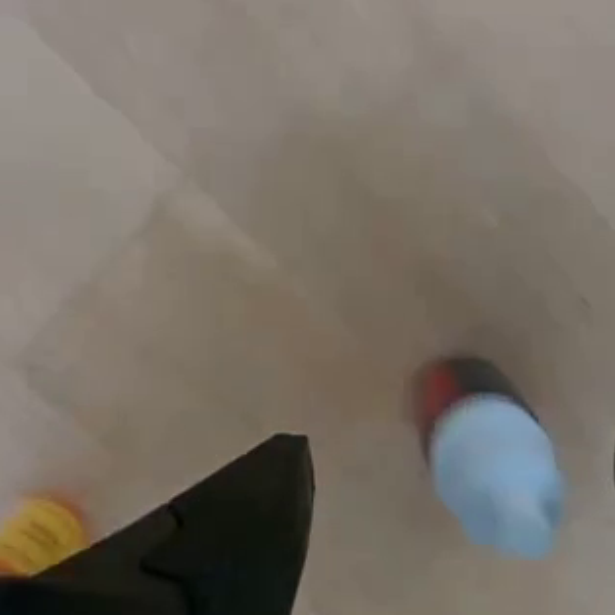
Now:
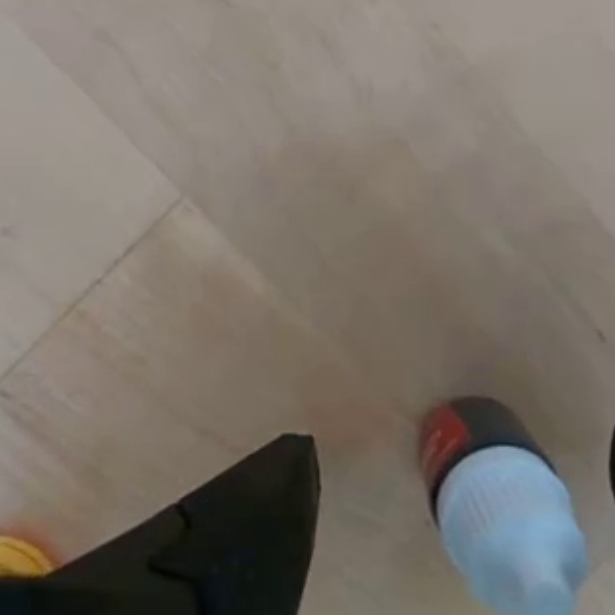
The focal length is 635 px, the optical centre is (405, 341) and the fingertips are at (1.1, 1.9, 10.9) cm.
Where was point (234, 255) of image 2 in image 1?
[233, 231]
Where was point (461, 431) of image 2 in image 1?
[453, 389]
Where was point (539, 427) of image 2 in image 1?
[524, 382]
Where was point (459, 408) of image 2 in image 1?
[450, 368]
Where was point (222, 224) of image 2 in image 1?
[221, 202]
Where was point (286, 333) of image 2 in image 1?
[284, 303]
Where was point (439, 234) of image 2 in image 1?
[427, 208]
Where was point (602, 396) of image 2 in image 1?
[585, 355]
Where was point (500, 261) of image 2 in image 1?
[487, 233]
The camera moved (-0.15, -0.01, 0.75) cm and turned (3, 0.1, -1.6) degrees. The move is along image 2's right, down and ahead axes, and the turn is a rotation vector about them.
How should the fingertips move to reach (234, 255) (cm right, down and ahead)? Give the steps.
Same point in image 1: (233, 231)
Lens distortion: small
Corrected for the turn = (233, 231) rotated by (-3, -0.1, 1.6) degrees = (236, 260)
Shift in y = 260 − 255 = 5 px, too small to triangulate
Estimated depth ≈ 10.4 cm
Right of the camera = (x − centre x) × depth / focal length = (234 − 405) × 10.4 / 635 = -2.8 cm
Down from the camera = (y − centre y) × depth / focal length = (255 − 341) × 10.4 / 635 = -1.4 cm
From the fingertips = (right, down, depth) − fingertips = (-2.8, -1.4, 10.4) − (1.1, 1.9, 10.9) = (-3.9, -3.3, -0.5) cm
Between the fingers? no
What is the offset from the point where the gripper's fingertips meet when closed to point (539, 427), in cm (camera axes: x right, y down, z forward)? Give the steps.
Same point in image 1: (524, 382)
Lens distortion: small
Corrected for the turn = (524, 382) rotated by (-3, -0.1, 1.6) degrees = (522, 419)
Shift in x = 522 − 539 = -17 px
Pixels from centre = 522 − 405 = 117 px
Depth = (focal length × move right − pixels from centre × move ahead) / shift = (635 × (-0.15) − 117 × 0.75) / (-17) = (-95.25 − 87.75) / (-17) = -183 / (-17) = 10.8 cm
Right of the camera = (x − centre x) × depth / focal length = (539 − 405) × 10.8 / 635 = 2.3 cm
Down from the camera = (y − centre y) × depth / focal length = (427 − 341) × 10.8 / 635 = 1.5 cm
From the fingertips = (right, down, depth) − fingertips = (2.3, 1.5, 10.8) − (1.1, 1.9, 10.9) = (1.2, -0.4, -0.1) cm
Between the fingers? yes
